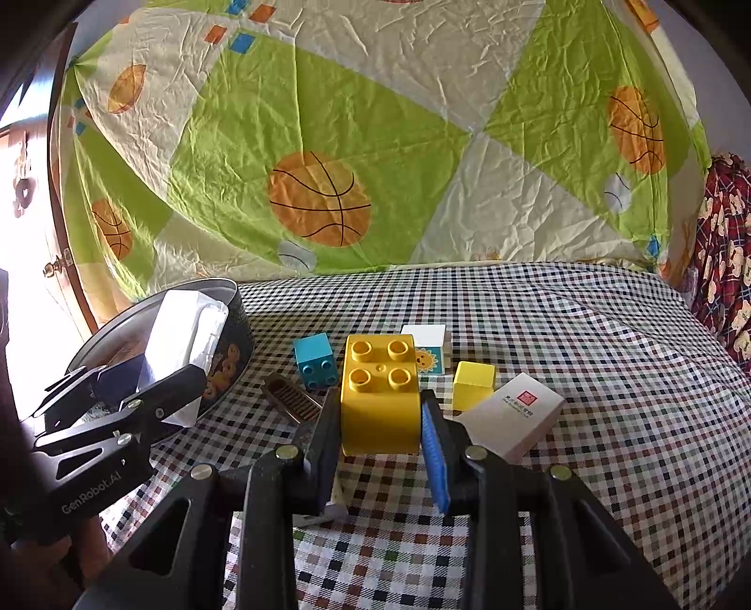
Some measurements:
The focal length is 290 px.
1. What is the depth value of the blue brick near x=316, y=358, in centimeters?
23.0 cm
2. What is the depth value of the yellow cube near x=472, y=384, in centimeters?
18.8 cm
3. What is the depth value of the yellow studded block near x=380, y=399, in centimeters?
10.9 cm
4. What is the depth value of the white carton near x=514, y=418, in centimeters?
15.8 cm
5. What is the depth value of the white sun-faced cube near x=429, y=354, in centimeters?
23.1 cm
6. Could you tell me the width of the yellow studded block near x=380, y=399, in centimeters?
3.1 cm
